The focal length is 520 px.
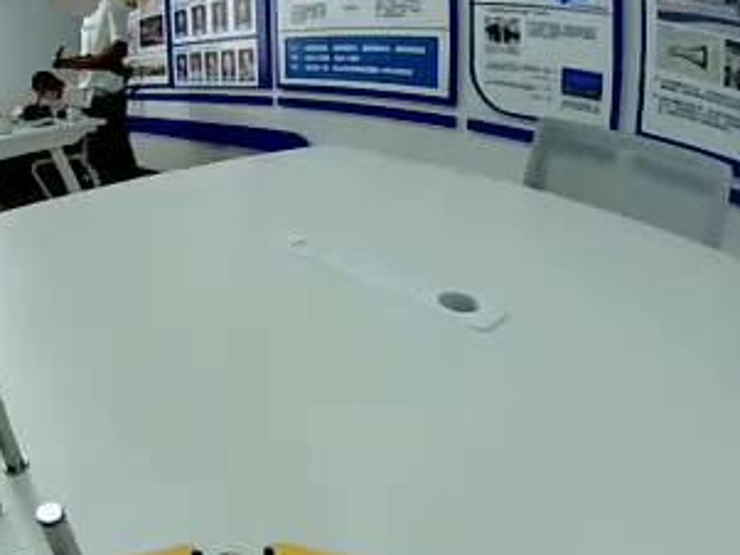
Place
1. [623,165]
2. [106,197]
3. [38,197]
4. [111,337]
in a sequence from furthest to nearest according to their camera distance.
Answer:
[38,197] → [623,165] → [106,197] → [111,337]

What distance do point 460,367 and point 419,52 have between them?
2217 mm

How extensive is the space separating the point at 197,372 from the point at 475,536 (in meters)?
0.22

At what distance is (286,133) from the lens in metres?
2.99

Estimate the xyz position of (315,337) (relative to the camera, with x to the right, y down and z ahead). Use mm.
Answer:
(-43, 48, 412)

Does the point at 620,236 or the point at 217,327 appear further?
the point at 620,236

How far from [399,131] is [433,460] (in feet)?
7.77

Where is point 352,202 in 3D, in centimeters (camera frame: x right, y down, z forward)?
(-2.4, -11.5, 79.6)

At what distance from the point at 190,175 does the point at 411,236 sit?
1.616 ft

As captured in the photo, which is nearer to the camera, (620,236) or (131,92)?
(620,236)

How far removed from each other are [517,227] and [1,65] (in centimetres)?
461.2

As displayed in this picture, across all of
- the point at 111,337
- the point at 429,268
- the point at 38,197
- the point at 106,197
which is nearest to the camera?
the point at 111,337

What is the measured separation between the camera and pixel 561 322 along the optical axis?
18.56 inches

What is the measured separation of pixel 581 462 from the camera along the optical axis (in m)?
0.30

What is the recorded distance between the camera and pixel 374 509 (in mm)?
252

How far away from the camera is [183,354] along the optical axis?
369 millimetres

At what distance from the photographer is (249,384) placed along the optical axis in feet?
1.12

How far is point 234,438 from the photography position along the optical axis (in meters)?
0.29

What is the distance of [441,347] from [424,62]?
7.130 ft

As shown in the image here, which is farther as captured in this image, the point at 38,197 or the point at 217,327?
the point at 38,197

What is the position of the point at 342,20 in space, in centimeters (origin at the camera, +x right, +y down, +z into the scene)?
(-7.6, -133.8, 248.3)

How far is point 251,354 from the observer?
0.38 meters

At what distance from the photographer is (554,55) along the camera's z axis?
1912mm
